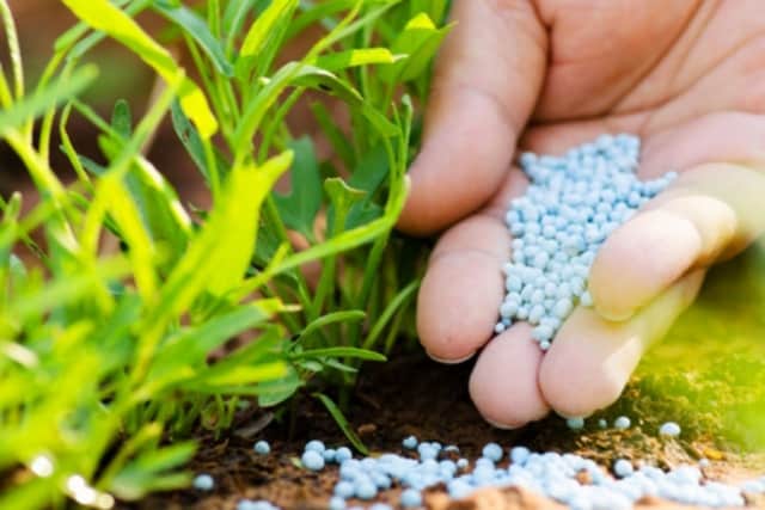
Determine the physical width of the narrow green leaf at (222, 239).
=> 1.1cm.
What's the overall length of the grass blade at (342, 423)?
A. 3.9cm
B. 8.4cm
C. 1.8cm
=> C
The narrow green leaf at (222, 239) is how far from the pile of blue-white pellets at (567, 227)?
A. 21.6cm
B. 12.9cm
=> B
